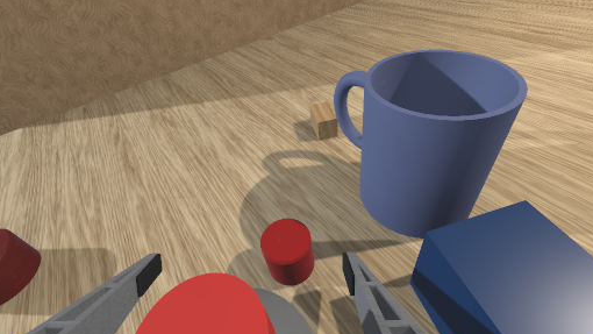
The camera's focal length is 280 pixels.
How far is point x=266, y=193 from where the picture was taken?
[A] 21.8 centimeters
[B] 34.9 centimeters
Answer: A
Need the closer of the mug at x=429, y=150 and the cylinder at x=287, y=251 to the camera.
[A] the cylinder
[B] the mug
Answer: B
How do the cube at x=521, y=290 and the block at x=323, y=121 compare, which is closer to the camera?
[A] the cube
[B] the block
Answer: A
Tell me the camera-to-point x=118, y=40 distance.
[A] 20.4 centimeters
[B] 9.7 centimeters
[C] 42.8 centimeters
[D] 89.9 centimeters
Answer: C
